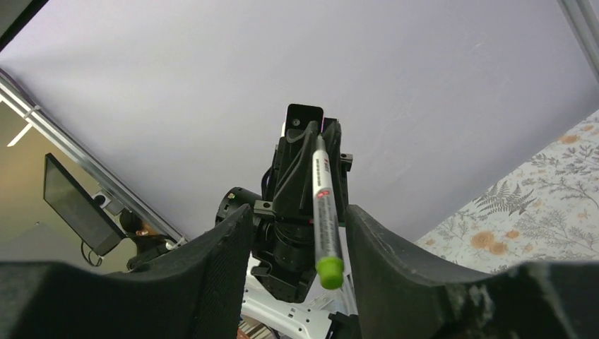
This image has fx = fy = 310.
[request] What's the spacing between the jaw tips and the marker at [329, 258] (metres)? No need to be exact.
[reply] ~0.04 m
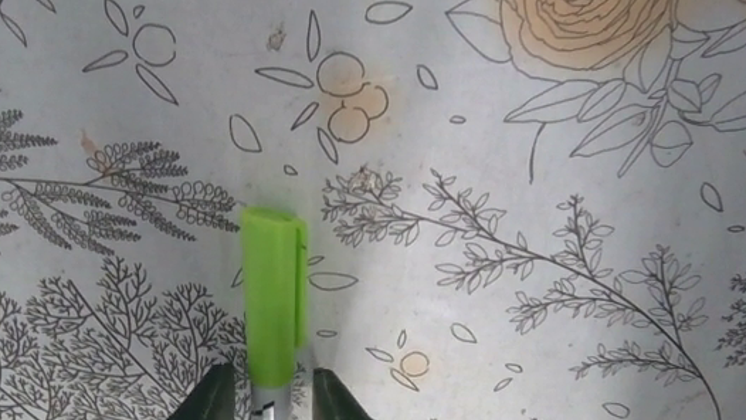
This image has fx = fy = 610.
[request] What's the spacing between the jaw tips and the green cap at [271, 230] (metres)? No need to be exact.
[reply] ~0.04 m
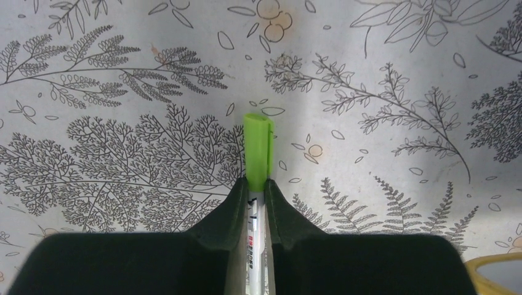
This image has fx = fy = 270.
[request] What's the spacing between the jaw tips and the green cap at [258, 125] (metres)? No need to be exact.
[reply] ~0.04 m
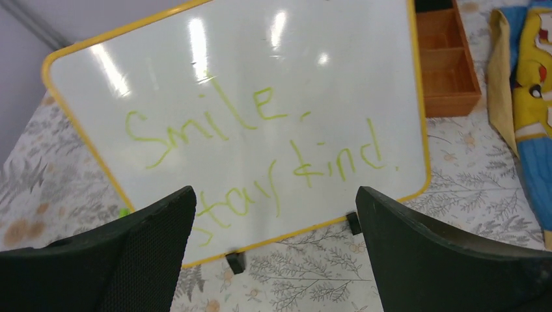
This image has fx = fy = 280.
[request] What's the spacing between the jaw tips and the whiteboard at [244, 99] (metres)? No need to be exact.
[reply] ~0.16 m
